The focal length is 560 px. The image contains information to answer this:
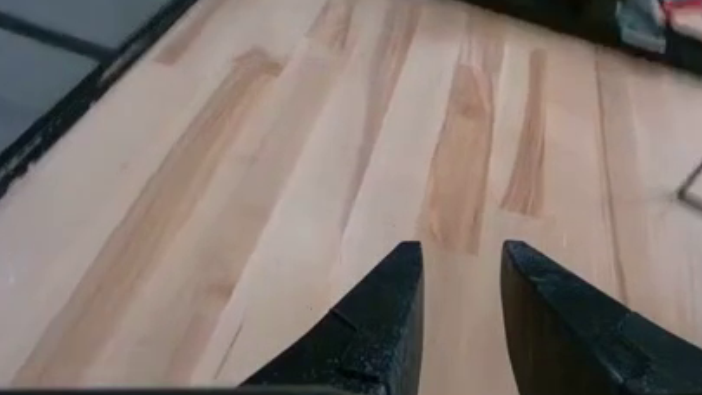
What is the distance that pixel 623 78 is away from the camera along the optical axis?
539mm

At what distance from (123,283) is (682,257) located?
14.47 inches

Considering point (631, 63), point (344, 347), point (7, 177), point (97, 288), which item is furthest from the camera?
point (631, 63)

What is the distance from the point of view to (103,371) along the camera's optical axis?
0.283 meters

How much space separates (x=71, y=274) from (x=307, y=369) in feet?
0.943

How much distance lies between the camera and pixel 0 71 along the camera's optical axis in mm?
1671

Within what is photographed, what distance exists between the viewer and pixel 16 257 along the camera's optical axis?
0.315 metres

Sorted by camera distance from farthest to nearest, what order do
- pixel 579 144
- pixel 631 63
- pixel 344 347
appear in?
1. pixel 631 63
2. pixel 579 144
3. pixel 344 347

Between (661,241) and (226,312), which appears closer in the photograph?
(226,312)

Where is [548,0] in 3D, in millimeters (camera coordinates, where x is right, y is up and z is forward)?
(215, 214, 585)

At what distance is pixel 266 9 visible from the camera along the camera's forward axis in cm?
51.3

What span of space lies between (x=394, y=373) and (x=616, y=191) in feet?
1.368

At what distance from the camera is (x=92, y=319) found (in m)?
0.298

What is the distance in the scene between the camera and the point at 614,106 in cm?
50.3

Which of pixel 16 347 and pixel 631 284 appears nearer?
pixel 16 347

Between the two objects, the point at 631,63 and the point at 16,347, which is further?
the point at 631,63

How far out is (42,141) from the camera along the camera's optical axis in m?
0.369

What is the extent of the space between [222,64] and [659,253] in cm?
35.8

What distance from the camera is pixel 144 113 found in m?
0.400

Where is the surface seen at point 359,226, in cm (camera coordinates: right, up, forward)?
(0.7, -1.8, 36.4)

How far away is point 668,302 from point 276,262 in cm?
25.8

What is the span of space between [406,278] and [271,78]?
15.00 inches

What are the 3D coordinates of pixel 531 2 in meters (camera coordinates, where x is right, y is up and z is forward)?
(0.193, 0.208, 0.577)
